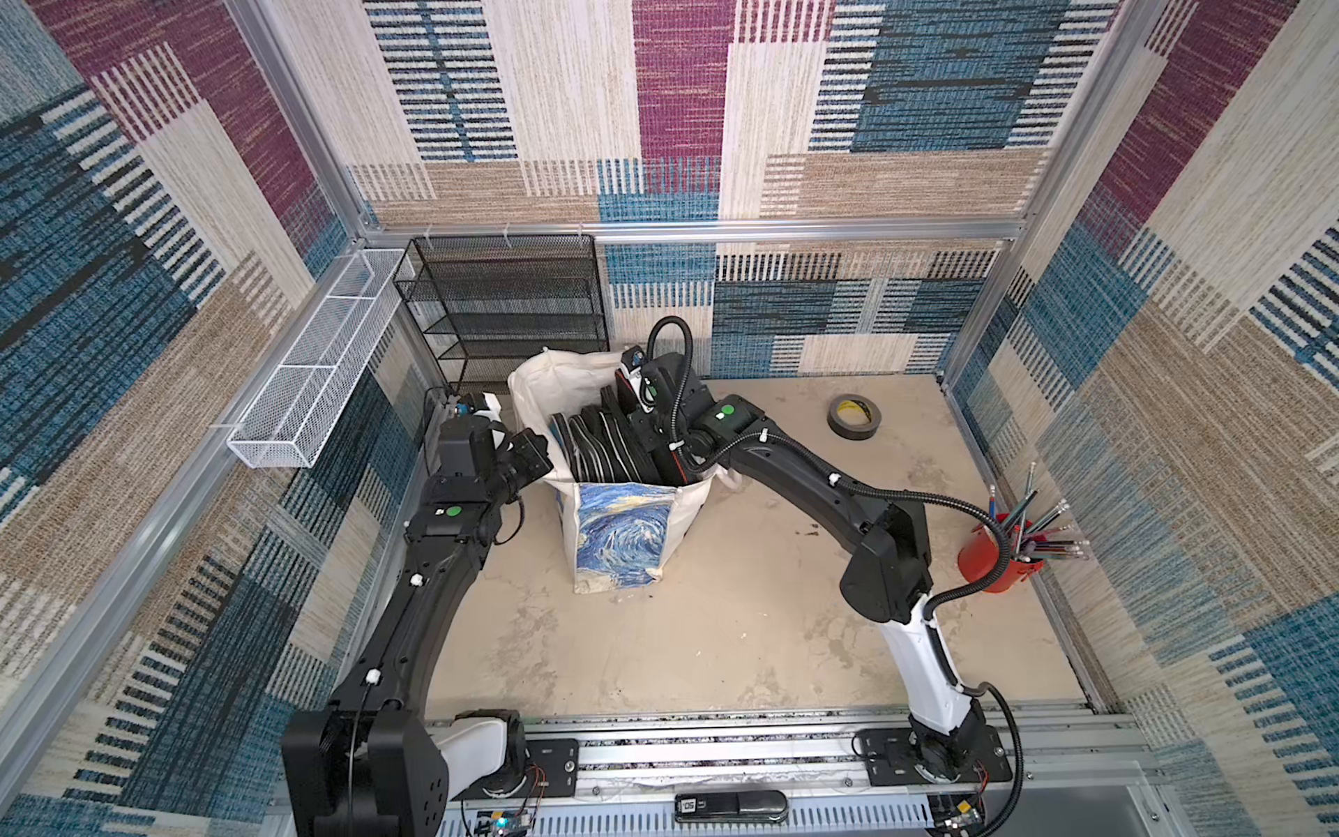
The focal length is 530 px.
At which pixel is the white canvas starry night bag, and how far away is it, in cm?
(616, 537), 81.6 cm
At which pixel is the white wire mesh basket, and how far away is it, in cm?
(288, 423), 71.5 cm
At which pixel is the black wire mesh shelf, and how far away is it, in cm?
(486, 305), 110.2 cm
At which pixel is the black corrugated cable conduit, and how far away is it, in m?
(653, 344), 0.744 m
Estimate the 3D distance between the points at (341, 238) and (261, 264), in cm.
21.2
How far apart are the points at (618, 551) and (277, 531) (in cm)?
48.5
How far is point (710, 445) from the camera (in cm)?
63.6
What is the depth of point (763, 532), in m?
0.99
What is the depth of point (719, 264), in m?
1.04
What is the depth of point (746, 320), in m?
1.15
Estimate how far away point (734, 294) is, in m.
1.10
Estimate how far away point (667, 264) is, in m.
1.04
